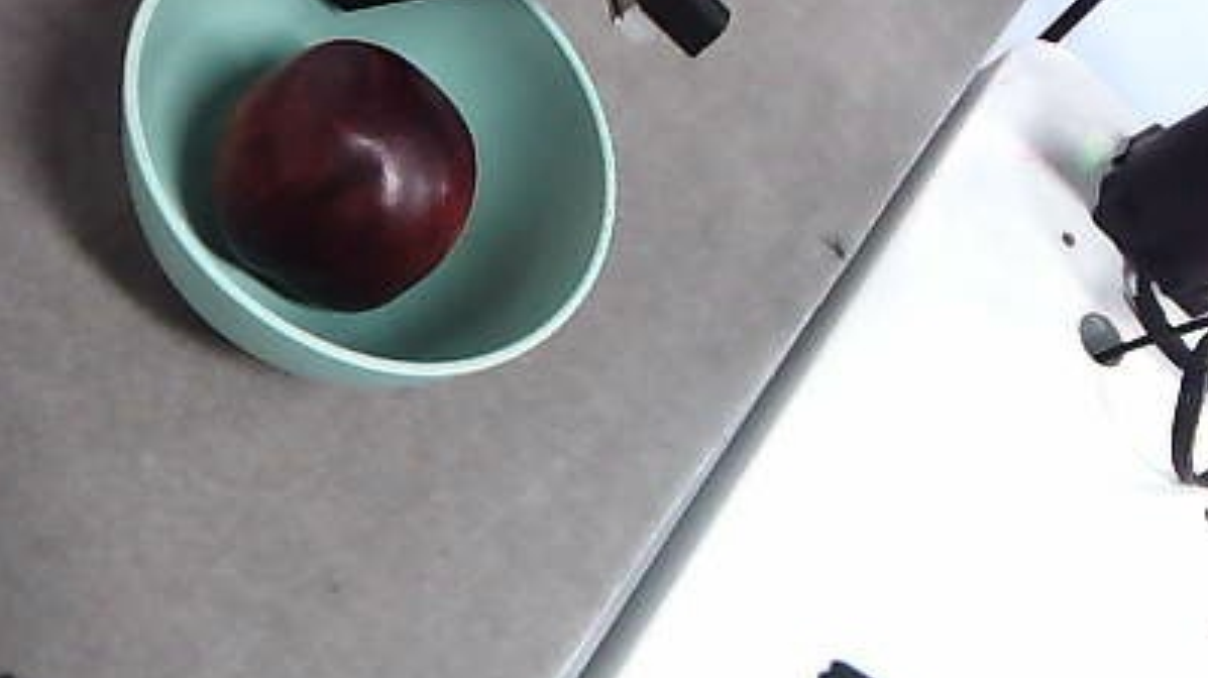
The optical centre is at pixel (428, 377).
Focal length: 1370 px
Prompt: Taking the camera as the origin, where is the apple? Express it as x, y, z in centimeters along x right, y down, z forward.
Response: -1.8, -4.7, 30.4

